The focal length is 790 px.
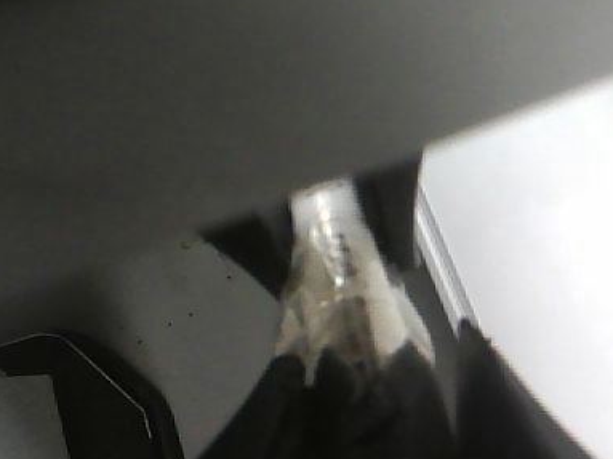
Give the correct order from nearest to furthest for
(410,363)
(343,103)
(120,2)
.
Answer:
(120,2) < (343,103) < (410,363)

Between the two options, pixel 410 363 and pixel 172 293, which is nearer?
pixel 410 363

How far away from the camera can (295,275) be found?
0.144 meters

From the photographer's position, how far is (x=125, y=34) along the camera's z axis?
73 mm

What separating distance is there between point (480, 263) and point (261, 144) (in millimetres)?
322

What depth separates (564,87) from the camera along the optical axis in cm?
9.9

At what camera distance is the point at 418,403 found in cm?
11.3

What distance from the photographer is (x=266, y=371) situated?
4.25 inches

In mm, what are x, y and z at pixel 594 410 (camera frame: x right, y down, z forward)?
(132, 83, 357)

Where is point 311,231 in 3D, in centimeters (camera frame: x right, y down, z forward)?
(0.1, 0.0, 14.6)

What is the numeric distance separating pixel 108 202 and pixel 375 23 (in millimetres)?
43

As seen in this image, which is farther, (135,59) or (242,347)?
(242,347)

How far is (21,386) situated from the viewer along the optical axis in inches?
32.69

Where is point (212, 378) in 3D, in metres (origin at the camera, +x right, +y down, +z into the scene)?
(-0.125, 0.199, 1.085)

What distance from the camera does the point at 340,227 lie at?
146mm

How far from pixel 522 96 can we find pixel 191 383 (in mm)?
1022

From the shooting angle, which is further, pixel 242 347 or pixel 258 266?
pixel 242 347

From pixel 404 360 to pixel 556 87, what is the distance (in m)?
0.047

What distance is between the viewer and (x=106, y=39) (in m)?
0.073

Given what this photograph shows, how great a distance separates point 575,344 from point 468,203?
0.092 m

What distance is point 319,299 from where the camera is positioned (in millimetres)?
135

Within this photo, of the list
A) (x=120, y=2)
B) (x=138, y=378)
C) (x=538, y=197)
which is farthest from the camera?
(x=138, y=378)

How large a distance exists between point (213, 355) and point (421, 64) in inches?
40.72
